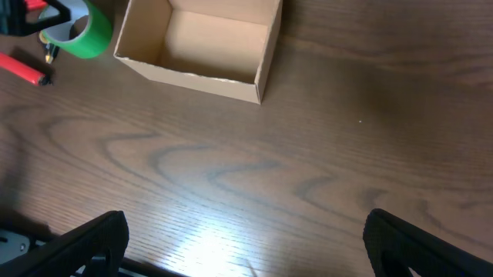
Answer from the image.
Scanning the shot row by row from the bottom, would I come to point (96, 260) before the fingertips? Yes.
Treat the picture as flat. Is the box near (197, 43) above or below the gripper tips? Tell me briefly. The box near (197, 43) appears above the gripper tips in the picture.
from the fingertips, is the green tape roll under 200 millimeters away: No.
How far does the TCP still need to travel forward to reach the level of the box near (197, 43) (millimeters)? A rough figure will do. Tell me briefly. 372 millimeters forward.
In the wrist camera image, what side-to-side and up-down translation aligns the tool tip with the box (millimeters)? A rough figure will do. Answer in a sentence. Translate 81 millimeters to the left and 41 millimeters up.
